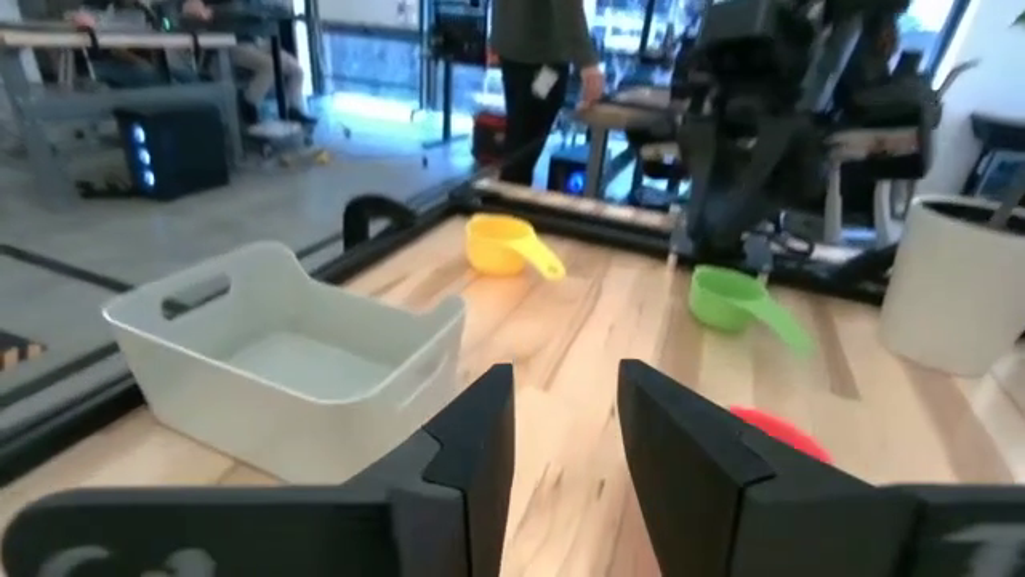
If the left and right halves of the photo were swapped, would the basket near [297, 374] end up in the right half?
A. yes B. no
A.

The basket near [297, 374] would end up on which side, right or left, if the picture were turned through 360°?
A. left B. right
A.

